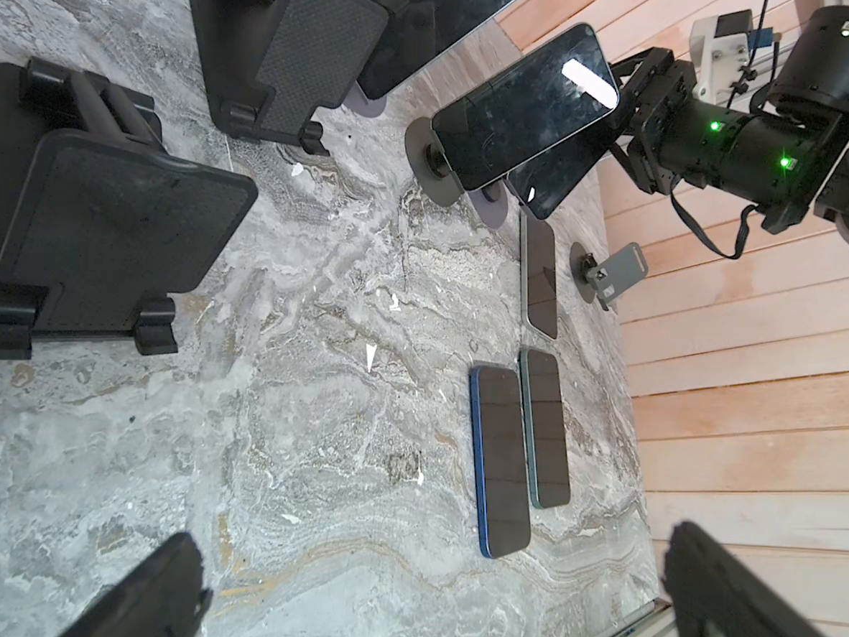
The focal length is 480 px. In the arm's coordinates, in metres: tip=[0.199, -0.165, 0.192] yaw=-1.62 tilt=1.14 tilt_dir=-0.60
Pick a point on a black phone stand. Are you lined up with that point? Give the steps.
Black phone stand: at (290, 32)
Going straight down, the gripper lands at: (96, 535)
Offset right in the image ≈ 0.013 m
Offset up in the image ≈ 0.228 m
Image right, in the arm's axes = (cos(yaw), sin(yaw)) = (cos(-1.62), sin(-1.62)) = (-0.049, -0.999)
Image up, in the arm's axes = (-sin(yaw), cos(yaw)) = (0.999, -0.049)
Move = offset right * image right + offset up * image up = 0.013 * (-0.049, -0.999) + 0.228 * (0.999, -0.049) = (0.227, -0.024) m
New position = tip + move = (0.199, -0.165) + (0.227, -0.024) = (0.426, -0.189) m
Distance to move = sqrt(0.227^2 + (-0.024)^2) = 0.228 m
Lined up (within 0.02 m)? 0.228 >= 0.02, so no
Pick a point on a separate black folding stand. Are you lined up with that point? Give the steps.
Separate black folding stand: at (108, 223)
Going straight down, the gripper lands at: (96, 535)
Offset right in the image ≈ -0.043 m (measured parallel to the ground, though from here the point appears right of the landing spot)
Offset up in the image ≈ 0.094 m
Image right, in the arm's axes = (cos(yaw), sin(yaw)) = (cos(-1.62), sin(-1.62)) = (-0.049, -0.999)
Image up, in the arm's axes = (-sin(yaw), cos(yaw)) = (0.999, -0.049)
Move = offset right * image right + offset up * image up = -0.043 * (-0.049, -0.999) + 0.094 * (0.999, -0.049) = (0.096, 0.038) m
New position = tip + move = (0.199, -0.165) + (0.096, 0.038) = (0.295, -0.127) m
Distance to move = sqrt(0.096^2 + 0.038^2) = 0.103 m
Lined up (within 0.02 m)? 0.103 >= 0.02, so no
